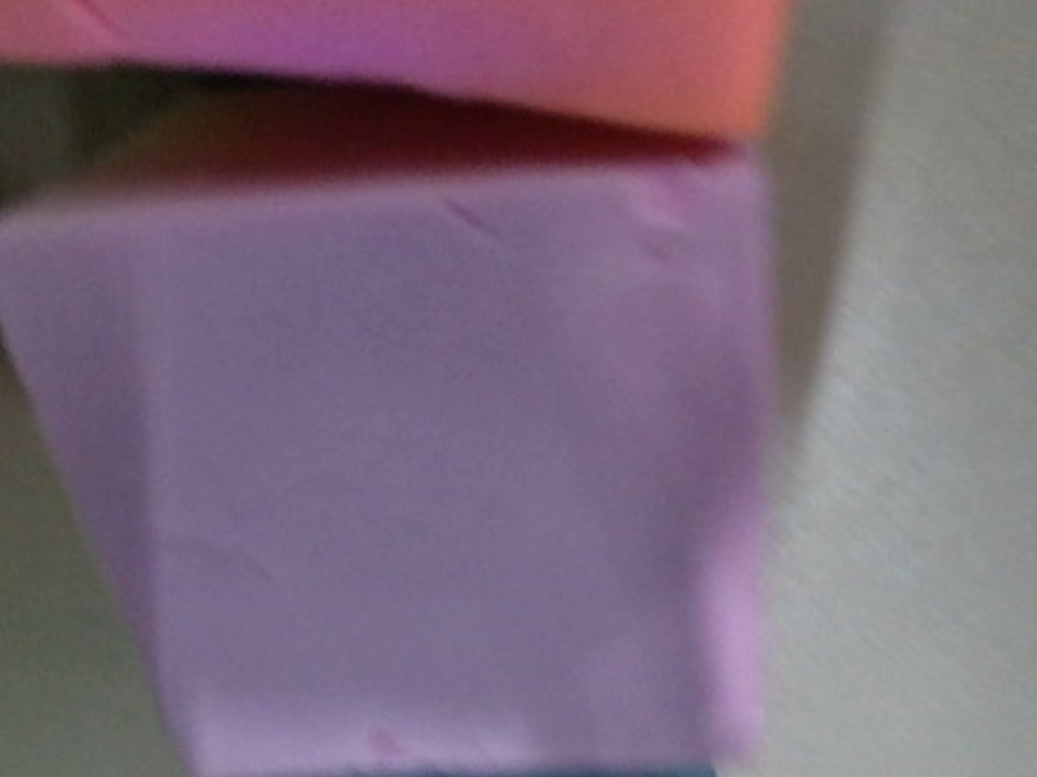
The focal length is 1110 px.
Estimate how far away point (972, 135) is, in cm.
13.6
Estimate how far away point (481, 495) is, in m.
0.097
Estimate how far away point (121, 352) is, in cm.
9.0
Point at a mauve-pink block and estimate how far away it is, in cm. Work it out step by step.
Position in the image: (398, 372)
Endpoints: (54, 446), (770, 420)
Span in pixels = sqrt((770 - 54)^2 + (446 - 420)^2) = 716 px
Actual span: about 6.2 cm
Depth = focal length * actual span / span in pixels = 1110 * 6.2 / 716 = 9.6 cm
